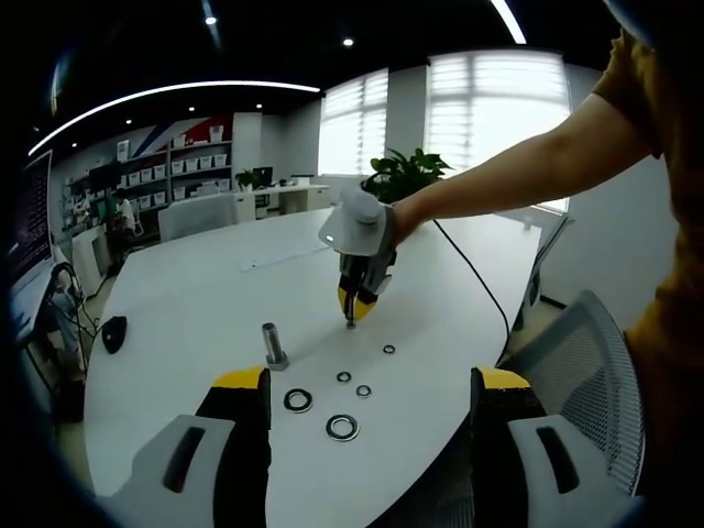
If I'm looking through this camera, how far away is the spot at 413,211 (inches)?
11.3 inches.
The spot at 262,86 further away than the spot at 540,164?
Yep.
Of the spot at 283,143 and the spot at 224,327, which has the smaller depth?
The spot at 224,327.
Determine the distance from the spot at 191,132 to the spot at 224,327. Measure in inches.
235.7 inches.
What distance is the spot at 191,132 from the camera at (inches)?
142.3 inches.
